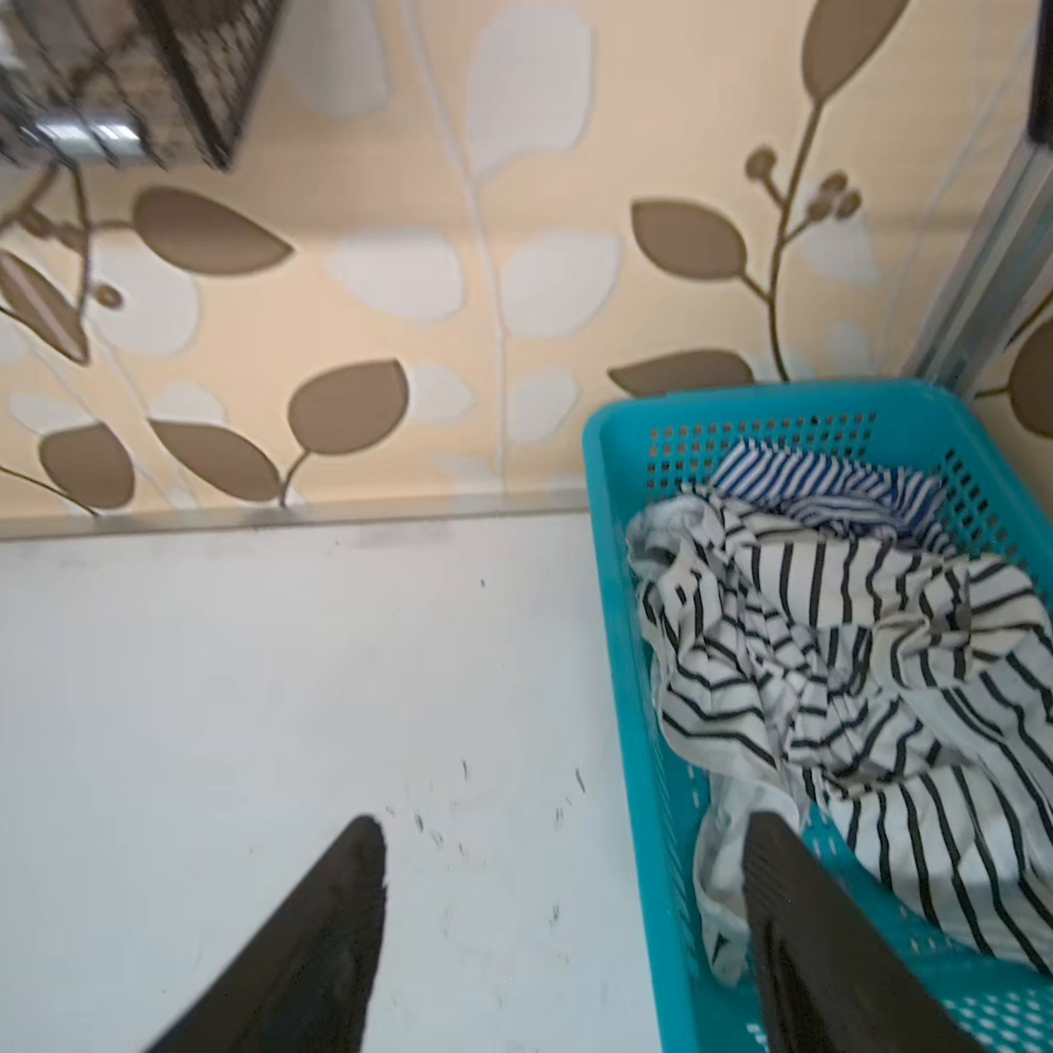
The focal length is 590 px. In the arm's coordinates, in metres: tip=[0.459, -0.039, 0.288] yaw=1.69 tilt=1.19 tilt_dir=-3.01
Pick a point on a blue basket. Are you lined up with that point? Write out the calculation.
Blue basket: at (776, 431)
Where the gripper would land if lowered straight down: (564, 1009)
Offset right in the image ≈ 0.156 m
Offset up in the image ≈ 0.305 m
Image right, in the arm's axes = (cos(yaw), sin(yaw)) = (cos(1.69), sin(1.69)) = (-0.119, 0.993)
Image up, in the arm's axes = (-sin(yaw), cos(yaw)) = (-0.993, -0.119)
Move = offset right * image right + offset up * image up = 0.156 * (-0.119, 0.993) + 0.305 * (-0.993, -0.119) = (-0.321, 0.119) m
Goal = tip + move = (0.459, -0.039) + (-0.321, 0.119) = (0.138, 0.080) m
Length of the move = sqrt((-0.321)^2 + 0.119^2) = 0.342 m
Lined up (within 0.02 m)? 0.342 >= 0.02, so no
